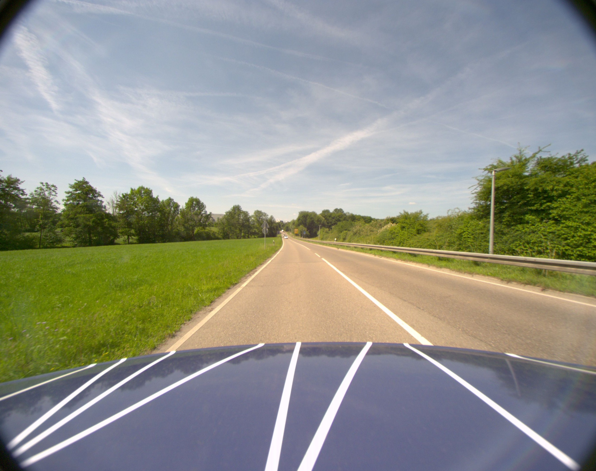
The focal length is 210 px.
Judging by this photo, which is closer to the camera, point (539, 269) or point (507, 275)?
point (539, 269)

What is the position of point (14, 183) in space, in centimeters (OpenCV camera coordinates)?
(-5093, -969, 3739)

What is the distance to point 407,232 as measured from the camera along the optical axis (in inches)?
799

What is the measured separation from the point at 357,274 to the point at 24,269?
51.5 feet

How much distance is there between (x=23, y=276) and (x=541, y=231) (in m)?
22.2

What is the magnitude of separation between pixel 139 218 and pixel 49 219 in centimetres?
1828

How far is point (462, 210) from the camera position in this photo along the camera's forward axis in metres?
14.1

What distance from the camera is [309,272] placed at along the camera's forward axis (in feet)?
30.1

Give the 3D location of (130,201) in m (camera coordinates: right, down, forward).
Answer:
(-46.50, -10.10, 57.81)

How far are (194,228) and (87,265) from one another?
230 feet

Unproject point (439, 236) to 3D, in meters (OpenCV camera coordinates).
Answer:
(11.08, -0.14, 16.47)

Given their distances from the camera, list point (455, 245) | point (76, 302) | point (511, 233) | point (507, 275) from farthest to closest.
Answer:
point (455, 245), point (511, 233), point (507, 275), point (76, 302)

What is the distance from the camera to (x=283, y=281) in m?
7.78

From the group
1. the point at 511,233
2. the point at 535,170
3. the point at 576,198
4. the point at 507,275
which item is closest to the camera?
the point at 507,275

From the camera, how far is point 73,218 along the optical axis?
159 ft

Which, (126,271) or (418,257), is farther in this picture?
(418,257)

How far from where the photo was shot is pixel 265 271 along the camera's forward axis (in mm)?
9844

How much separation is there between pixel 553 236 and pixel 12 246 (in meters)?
65.8

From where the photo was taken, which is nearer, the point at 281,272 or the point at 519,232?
the point at 281,272

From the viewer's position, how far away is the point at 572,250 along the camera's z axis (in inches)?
332

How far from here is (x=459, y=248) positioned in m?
14.1

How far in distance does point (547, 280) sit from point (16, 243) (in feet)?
214

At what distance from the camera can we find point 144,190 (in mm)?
60877
